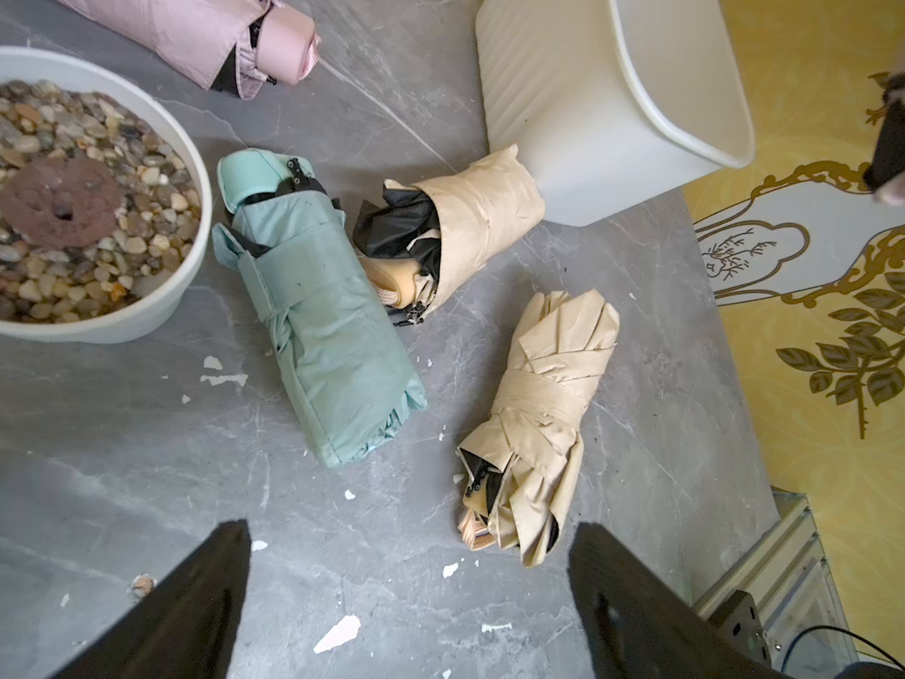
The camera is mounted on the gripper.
Prompt: Estimate depth: the beige umbrella at (483, 216). A rough figure will do.
Response: 0.25 m

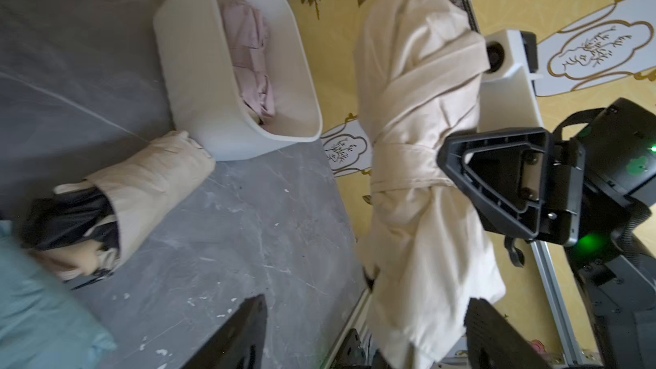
Prompt: Estimate depth: the white storage box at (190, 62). A rough figure will do.
Response: 0.33 m

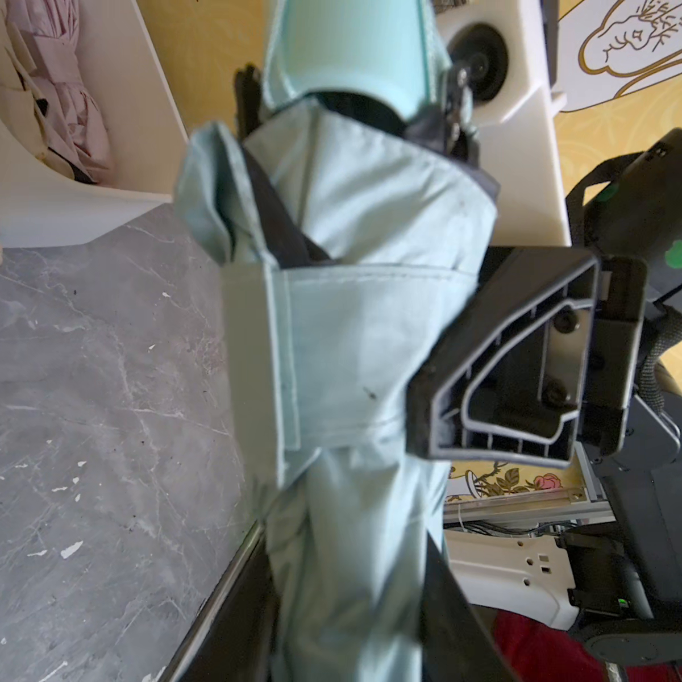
Prompt: Estimate depth: the pink folded umbrella at (69, 89). A rough figure will do.
Response: 0.32 m

